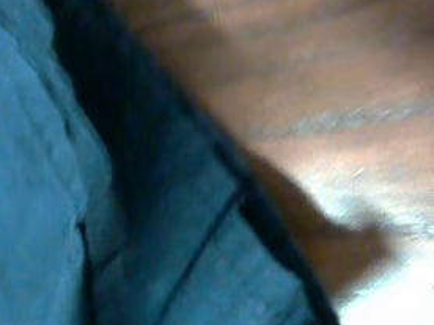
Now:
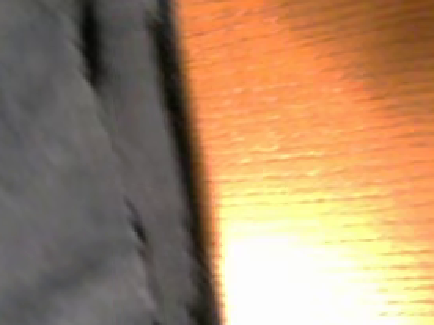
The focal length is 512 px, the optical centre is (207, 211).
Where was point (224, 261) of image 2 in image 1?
out of view
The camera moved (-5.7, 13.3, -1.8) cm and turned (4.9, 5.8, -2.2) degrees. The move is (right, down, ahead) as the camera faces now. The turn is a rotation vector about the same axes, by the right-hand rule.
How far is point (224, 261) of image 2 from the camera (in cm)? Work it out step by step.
Match in image 1: out of view, so can't triangulate
Estimated depth: about 20.9 cm
